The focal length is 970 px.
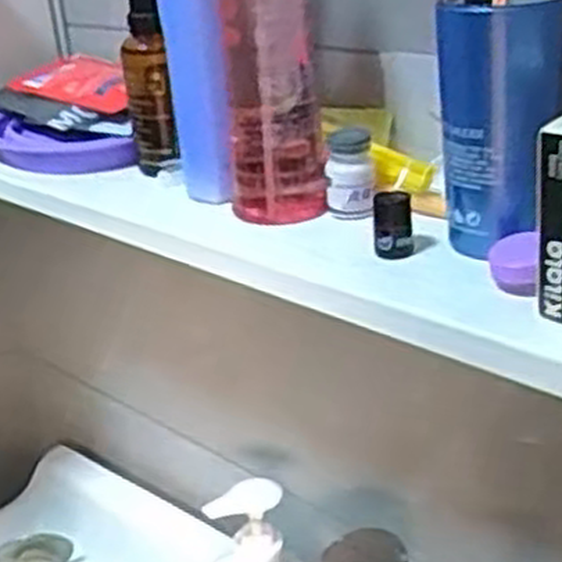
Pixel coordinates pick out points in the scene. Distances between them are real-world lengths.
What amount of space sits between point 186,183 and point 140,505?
36.7cm

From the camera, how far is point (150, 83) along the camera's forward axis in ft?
1.608

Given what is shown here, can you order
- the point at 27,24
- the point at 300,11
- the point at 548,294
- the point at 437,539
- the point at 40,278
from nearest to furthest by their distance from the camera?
the point at 548,294
the point at 300,11
the point at 437,539
the point at 27,24
the point at 40,278

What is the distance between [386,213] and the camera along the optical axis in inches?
15.12

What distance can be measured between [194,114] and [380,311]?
16.7 centimetres

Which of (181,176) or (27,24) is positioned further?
(27,24)

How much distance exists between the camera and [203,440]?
27.82 inches

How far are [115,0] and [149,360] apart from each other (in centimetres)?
27.9

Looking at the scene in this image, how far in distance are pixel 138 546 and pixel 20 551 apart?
0.091m

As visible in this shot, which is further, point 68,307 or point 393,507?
point 68,307

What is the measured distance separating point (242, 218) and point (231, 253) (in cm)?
3.5

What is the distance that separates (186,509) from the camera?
0.747 metres

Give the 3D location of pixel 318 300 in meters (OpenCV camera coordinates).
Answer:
(0.015, 0.008, 0.377)

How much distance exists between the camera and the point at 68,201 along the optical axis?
49.7cm

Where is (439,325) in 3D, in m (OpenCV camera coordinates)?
(0.055, 0.015, 0.337)

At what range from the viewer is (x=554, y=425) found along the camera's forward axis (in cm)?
55.1

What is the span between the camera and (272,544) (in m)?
0.558

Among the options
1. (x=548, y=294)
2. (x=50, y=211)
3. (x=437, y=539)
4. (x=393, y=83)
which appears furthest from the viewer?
(x=437, y=539)

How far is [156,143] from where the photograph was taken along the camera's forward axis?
502mm

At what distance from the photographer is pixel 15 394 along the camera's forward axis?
86.4 centimetres

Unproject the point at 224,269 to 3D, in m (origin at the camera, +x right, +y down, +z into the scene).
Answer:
(-0.024, -0.005, 0.414)

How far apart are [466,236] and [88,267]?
1.698ft
